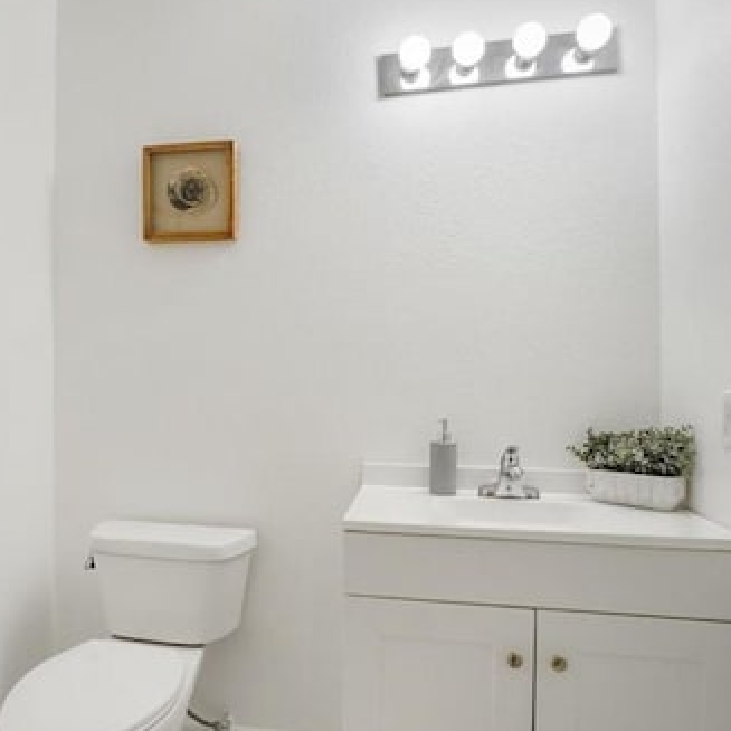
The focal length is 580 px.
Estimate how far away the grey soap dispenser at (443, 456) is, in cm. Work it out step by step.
Edges: (443, 418), (443, 496)
True span ≈ 20.5 cm
Apparent span = 496 - 418 = 78 px
Depth = focal length × true span / apparent span = 580 × 20.5 / 78 = 152.4 cm
